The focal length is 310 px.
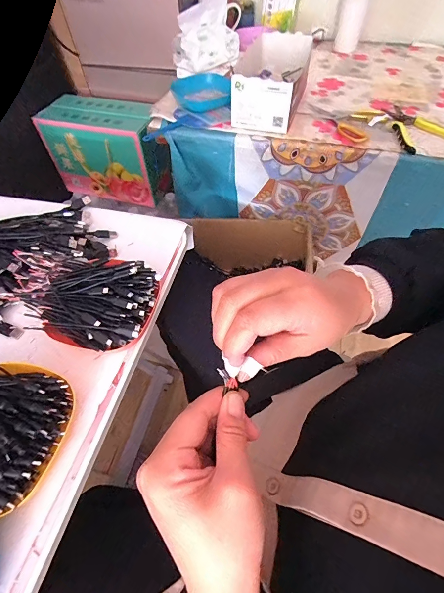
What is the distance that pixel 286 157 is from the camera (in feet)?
2.142

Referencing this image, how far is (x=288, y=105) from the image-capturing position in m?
0.597

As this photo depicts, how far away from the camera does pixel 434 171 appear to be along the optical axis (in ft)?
1.966

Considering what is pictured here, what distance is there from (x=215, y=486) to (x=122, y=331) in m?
0.227

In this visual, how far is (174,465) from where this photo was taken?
17.6cm

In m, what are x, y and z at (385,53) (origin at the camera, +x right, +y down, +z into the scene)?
(0.445, -0.662, 0.852)

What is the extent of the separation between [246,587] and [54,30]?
1.169 meters

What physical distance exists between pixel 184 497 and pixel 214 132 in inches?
26.23

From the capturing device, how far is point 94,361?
391mm

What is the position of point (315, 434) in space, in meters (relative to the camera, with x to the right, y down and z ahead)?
(0.079, 0.117, 0.265)

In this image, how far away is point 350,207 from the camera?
27.92 inches

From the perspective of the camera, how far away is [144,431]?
2.736 ft

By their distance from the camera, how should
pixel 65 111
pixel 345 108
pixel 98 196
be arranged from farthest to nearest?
pixel 98 196 → pixel 65 111 → pixel 345 108

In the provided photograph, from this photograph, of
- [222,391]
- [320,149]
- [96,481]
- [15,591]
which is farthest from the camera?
[96,481]

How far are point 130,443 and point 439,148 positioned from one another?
95.8 centimetres

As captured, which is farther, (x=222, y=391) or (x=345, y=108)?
(x=345, y=108)

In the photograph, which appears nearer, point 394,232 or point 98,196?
point 394,232

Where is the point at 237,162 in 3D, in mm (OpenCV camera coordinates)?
(34, -292, 683)

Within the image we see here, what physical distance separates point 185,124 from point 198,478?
0.692 metres

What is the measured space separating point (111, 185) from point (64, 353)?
0.709 metres

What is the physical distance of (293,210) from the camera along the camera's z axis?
763 millimetres

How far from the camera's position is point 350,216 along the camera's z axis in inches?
28.63

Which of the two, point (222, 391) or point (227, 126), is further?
point (227, 126)
